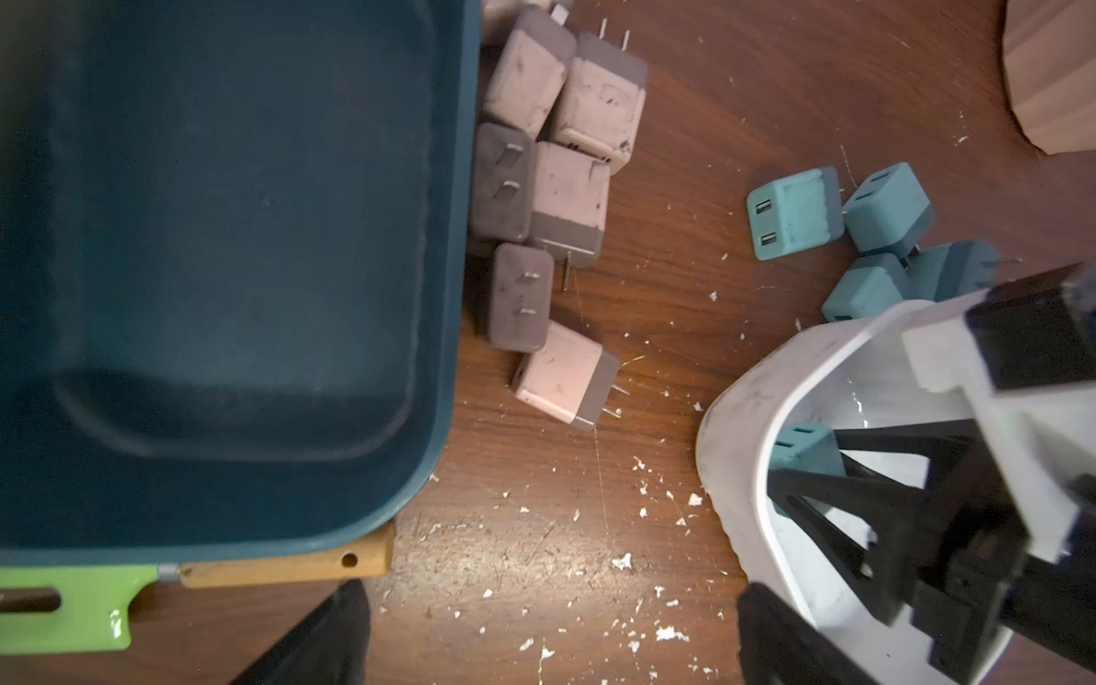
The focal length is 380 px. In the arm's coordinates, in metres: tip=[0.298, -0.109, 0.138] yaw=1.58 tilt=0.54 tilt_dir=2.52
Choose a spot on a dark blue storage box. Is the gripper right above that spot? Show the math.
Dark blue storage box: at (238, 236)
Where the gripper would land: (475, 447)
Offset right in the picture ≈ -0.102 m
Offset up in the picture ≈ 0.097 m
Picture right, in the arm's axes = (cos(yaw), sin(yaw)) = (cos(1.58), sin(1.58)) = (-0.009, 1.000)
Picture up, in the arm's axes = (-sin(yaw), cos(yaw)) = (-1.000, -0.009)
Move = offset right · picture right + offset up · picture up = -0.102 · (-0.009, 1.000) + 0.097 · (-1.000, -0.009) = (-0.096, -0.103) m
Target = tip + move = (0.298, -0.109) + (-0.096, -0.103) = (0.202, -0.212) m
Distance to move = √((-0.096)² + (-0.103)²) = 0.141 m
Lined up (within 0.02 m)? 0.141 ≥ 0.02, so no
